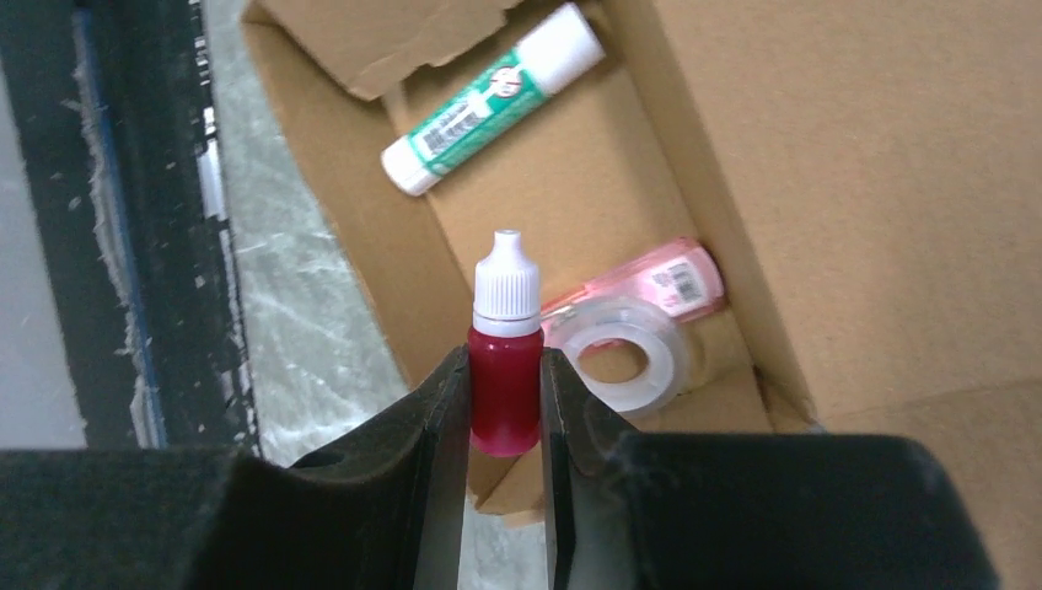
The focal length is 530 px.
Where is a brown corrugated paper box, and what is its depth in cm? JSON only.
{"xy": [809, 128], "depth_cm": 11.8}
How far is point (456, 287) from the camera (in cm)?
20.5
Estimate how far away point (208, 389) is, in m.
0.263
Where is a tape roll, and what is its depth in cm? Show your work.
Pixel: (595, 320)
Edge pixels: (580, 301), (672, 398)
Size in the image = sqrt((672 - 580)**2 + (398 - 301)**2) = 134 px
True size ~ 4.7 cm
Distance = focal length * true size / size in the image = 530 * 4.7 / 134 = 18.6 cm
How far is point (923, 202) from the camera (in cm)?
11.4
